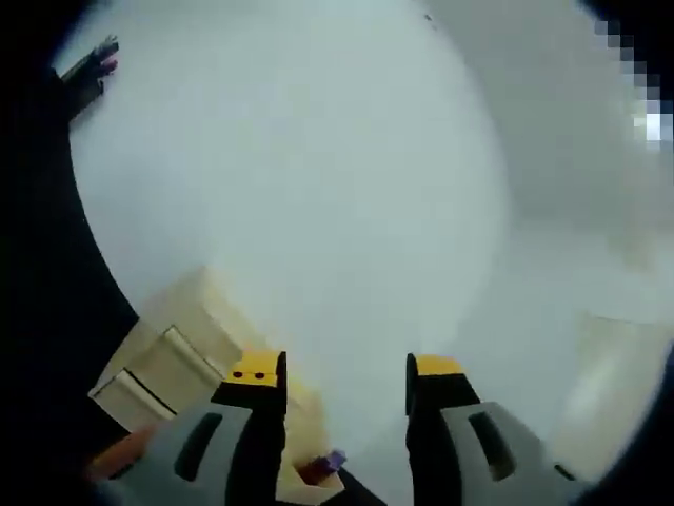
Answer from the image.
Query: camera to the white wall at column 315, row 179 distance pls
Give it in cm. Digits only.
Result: 39.2
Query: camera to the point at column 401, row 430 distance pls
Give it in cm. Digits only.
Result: 52.4
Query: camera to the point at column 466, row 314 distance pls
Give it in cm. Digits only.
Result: 79.2
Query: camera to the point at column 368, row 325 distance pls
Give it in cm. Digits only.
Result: 50.0
